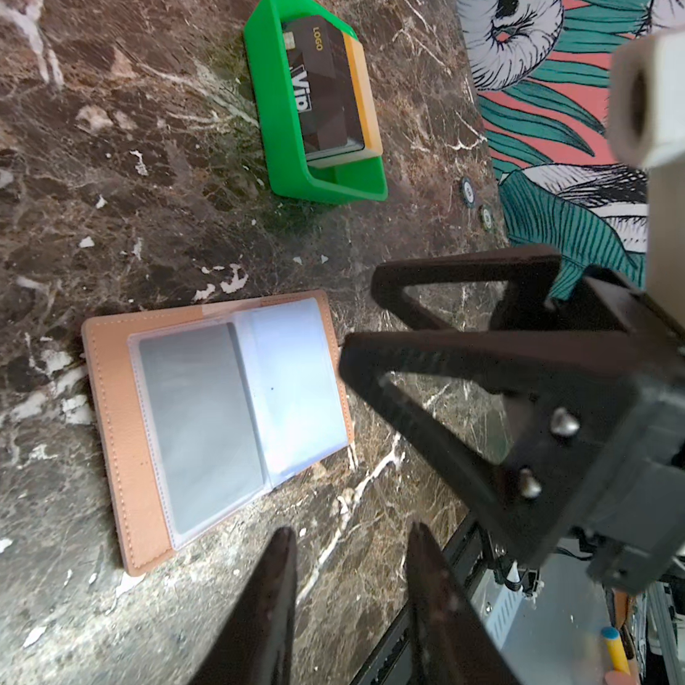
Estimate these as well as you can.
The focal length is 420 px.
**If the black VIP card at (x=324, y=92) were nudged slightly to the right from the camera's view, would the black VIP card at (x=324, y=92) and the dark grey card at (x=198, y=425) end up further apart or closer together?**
Further apart.

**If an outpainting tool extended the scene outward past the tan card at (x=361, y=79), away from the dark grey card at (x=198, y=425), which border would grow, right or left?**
Right.

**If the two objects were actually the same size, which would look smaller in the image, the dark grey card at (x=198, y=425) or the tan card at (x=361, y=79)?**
The tan card.

